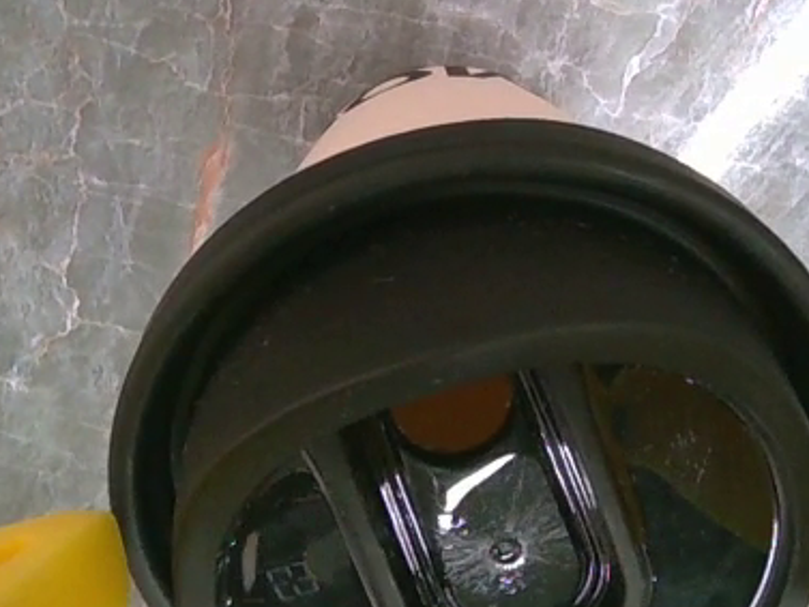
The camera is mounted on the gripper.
For the black lid seen at (234, 365) to come early in a sideways sweep across the picture, which side should the sweep start on, left or right? left
If a tool must reach the black lid seen at (234, 365) from the side facing the coffee seen at (481, 365), is that left or right, from the camera's view? right
